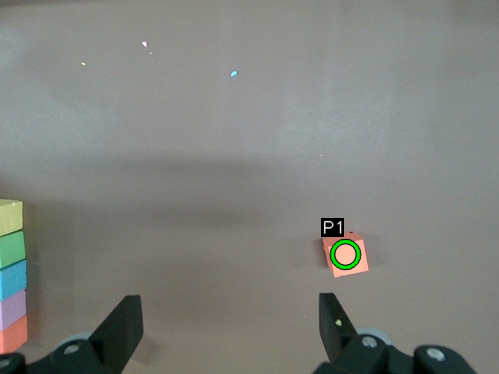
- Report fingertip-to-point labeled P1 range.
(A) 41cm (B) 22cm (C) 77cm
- A
